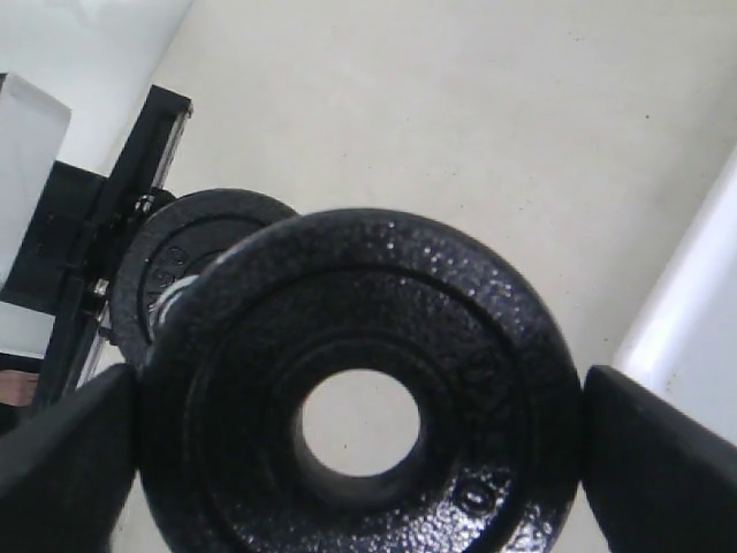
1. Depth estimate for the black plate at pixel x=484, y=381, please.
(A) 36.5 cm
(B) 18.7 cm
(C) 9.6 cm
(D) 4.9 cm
C
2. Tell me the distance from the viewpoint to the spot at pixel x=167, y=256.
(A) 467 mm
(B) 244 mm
B
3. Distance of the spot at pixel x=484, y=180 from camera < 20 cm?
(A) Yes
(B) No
B
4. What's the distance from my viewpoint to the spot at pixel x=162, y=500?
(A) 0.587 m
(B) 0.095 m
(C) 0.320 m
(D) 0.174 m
B
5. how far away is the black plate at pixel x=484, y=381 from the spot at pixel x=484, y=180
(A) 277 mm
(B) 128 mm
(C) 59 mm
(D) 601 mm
A
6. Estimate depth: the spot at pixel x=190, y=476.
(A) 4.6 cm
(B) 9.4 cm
B
